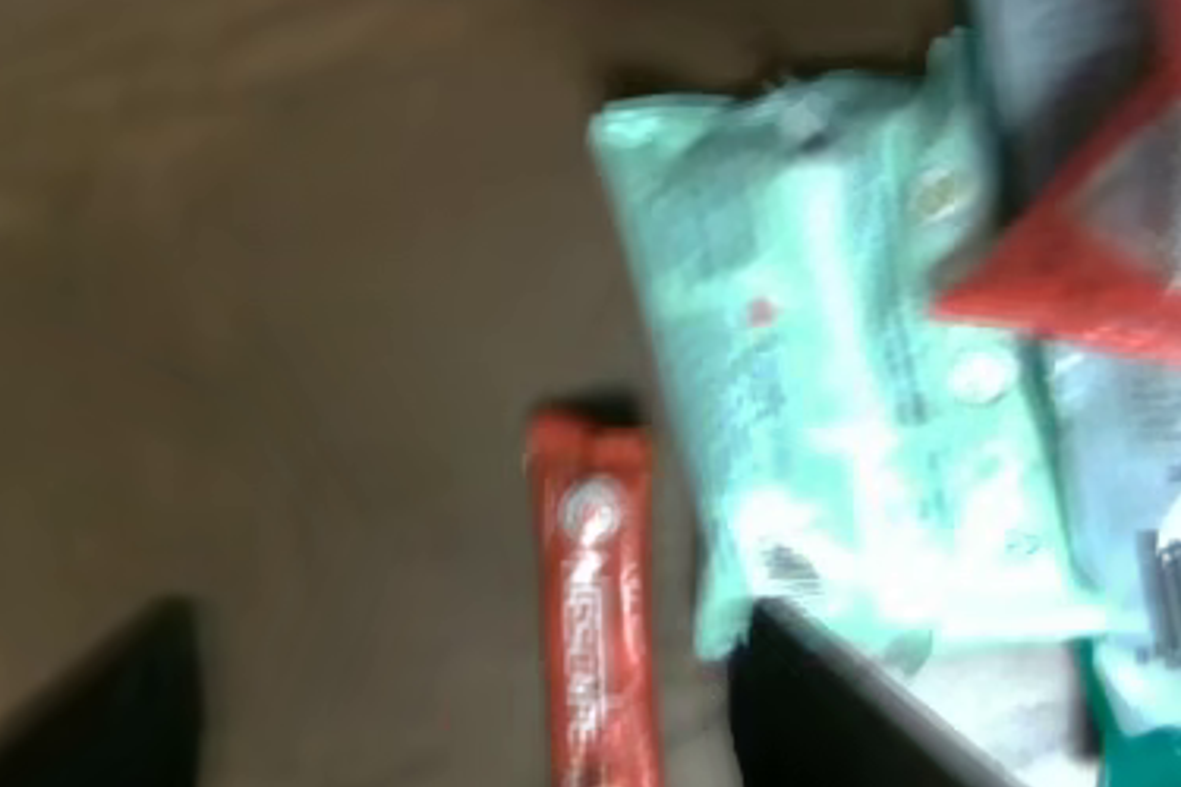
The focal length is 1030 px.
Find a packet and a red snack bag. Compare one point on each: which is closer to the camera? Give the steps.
Packet: pixel (804, 199), depth ~ 21.1 cm
Red snack bag: pixel (587, 461), depth ~ 25.2 cm
Comparison: 21.1 < 25.2
Closer to the camera: packet
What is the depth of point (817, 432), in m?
0.216
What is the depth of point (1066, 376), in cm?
20.9
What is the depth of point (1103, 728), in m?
0.215
